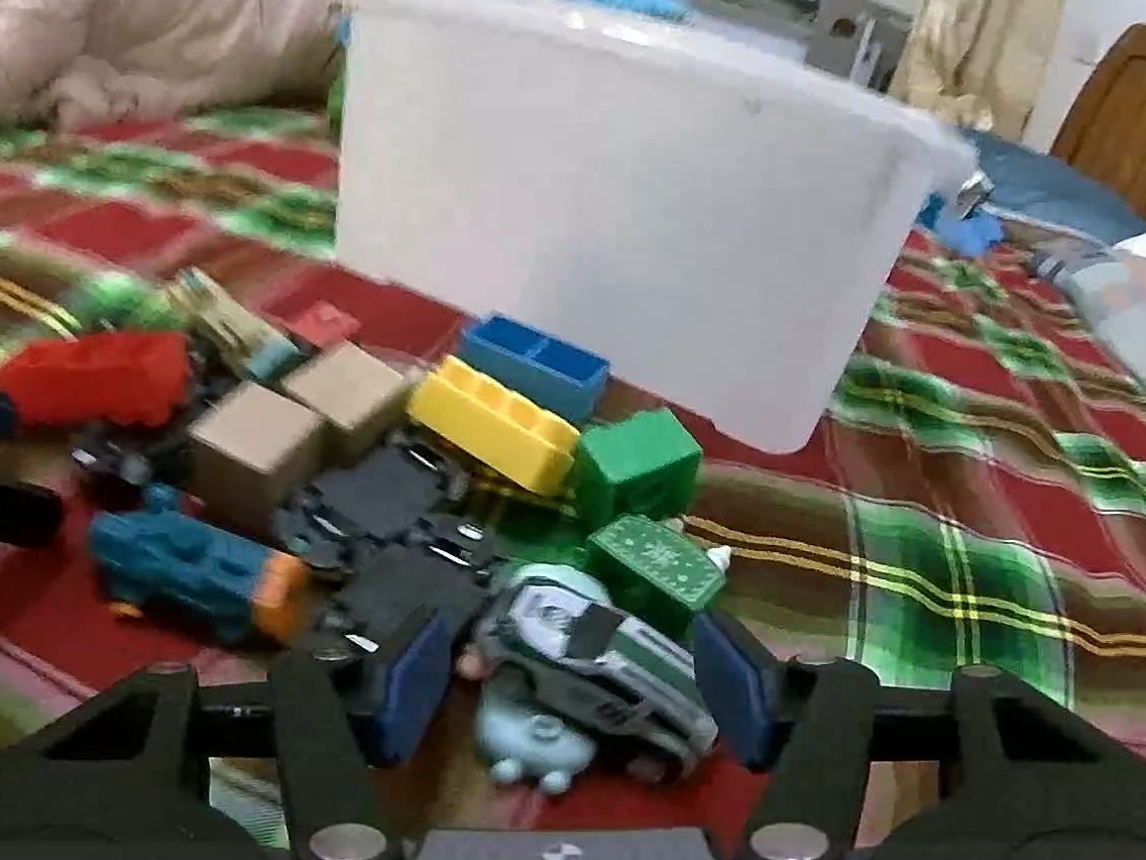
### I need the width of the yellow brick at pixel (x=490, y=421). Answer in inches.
About 0.9 in

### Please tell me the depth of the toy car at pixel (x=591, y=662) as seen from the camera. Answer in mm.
About 158 mm

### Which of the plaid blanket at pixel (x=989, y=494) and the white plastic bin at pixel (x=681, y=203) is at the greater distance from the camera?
The plaid blanket

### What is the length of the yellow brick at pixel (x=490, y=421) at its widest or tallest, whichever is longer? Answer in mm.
About 53 mm

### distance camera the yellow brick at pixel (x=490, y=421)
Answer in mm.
About 220 mm

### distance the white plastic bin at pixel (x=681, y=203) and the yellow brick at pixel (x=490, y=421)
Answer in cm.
About 10.8 cm

